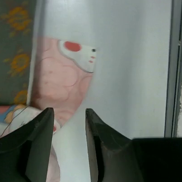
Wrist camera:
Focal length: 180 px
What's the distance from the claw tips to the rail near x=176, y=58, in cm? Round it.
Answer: 19
